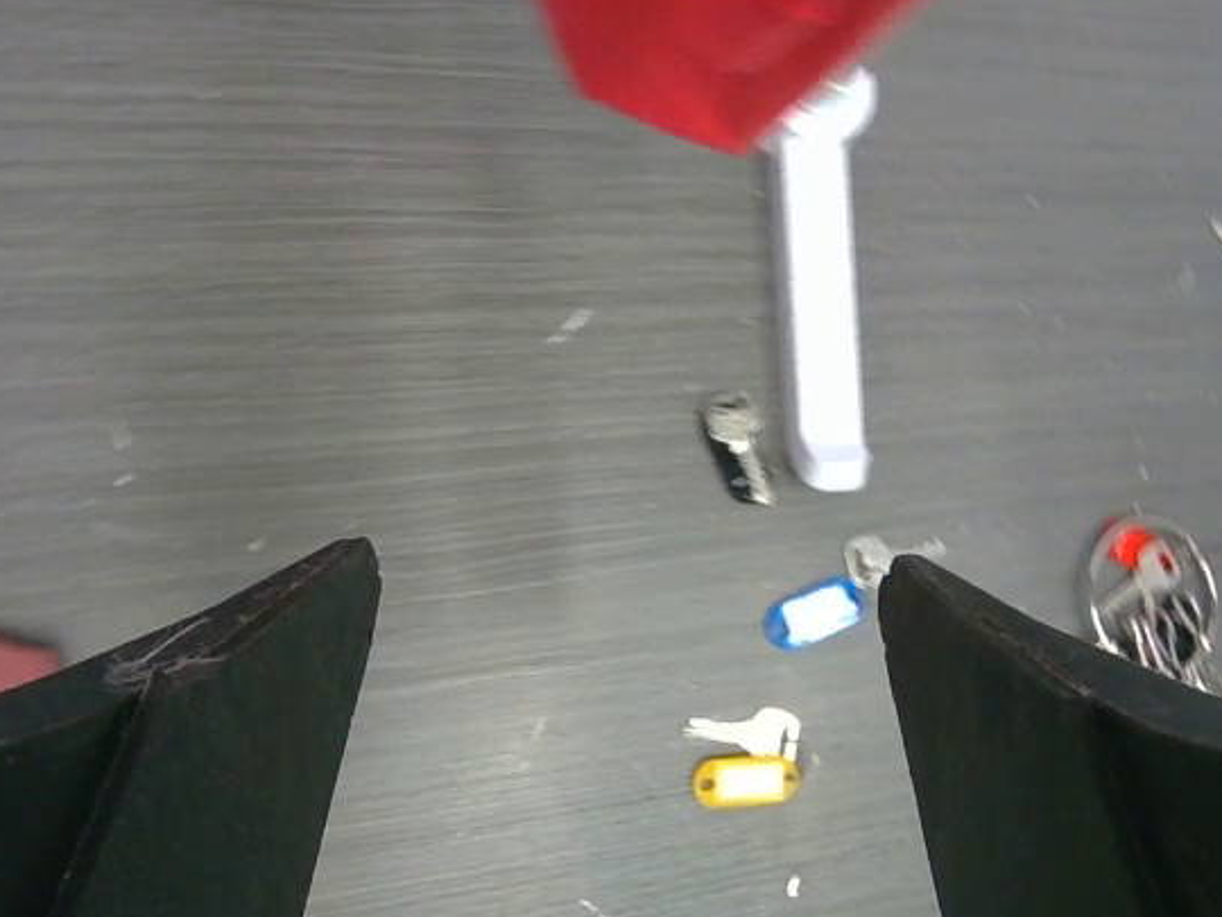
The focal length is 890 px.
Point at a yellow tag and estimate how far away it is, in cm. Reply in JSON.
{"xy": [725, 780], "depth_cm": 38.5}
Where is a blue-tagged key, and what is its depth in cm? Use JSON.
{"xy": [827, 607], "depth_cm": 40.4}
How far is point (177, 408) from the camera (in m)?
0.350
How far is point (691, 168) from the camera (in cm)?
41.0
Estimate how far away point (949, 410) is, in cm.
43.2
